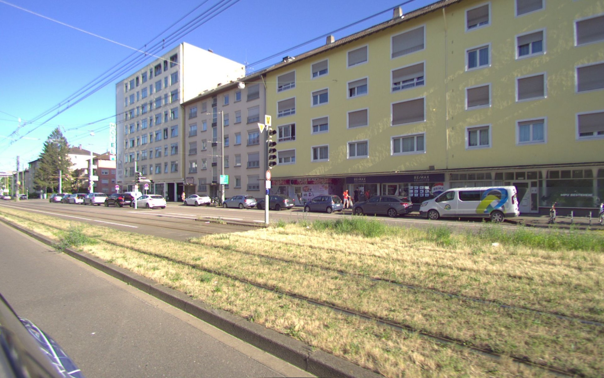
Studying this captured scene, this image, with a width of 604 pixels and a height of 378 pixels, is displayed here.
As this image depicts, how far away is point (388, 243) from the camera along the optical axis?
8844 mm

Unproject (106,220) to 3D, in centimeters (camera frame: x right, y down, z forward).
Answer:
(-1123, 185, 1849)

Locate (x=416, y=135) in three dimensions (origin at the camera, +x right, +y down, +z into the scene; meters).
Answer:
(9.67, -4.07, 25.34)

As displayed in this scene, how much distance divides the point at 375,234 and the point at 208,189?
128ft

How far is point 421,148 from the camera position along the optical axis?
25465 millimetres

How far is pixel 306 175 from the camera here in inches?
1299

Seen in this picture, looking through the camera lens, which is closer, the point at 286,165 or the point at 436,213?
the point at 436,213

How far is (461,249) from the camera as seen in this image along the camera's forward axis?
764 cm

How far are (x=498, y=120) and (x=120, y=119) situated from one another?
6927cm

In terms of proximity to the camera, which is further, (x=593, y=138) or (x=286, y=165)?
(x=286, y=165)

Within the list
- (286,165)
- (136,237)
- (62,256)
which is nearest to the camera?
(62,256)

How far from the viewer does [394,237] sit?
31.7 ft

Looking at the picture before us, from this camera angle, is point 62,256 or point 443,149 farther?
point 443,149

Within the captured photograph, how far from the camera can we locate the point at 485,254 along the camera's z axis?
7146 mm

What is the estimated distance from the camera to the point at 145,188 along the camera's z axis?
53.6 metres

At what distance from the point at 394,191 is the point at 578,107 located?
1540 cm

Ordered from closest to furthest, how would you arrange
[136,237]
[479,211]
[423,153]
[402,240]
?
[402,240], [136,237], [479,211], [423,153]

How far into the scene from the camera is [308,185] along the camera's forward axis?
1295 inches

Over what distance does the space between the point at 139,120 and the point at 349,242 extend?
61726 millimetres

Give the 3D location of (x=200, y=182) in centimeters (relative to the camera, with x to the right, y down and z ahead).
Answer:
(-1432, -75, 4665)

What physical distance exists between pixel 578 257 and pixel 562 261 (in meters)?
0.50

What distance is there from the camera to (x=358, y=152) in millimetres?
29374

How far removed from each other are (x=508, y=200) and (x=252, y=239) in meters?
15.2
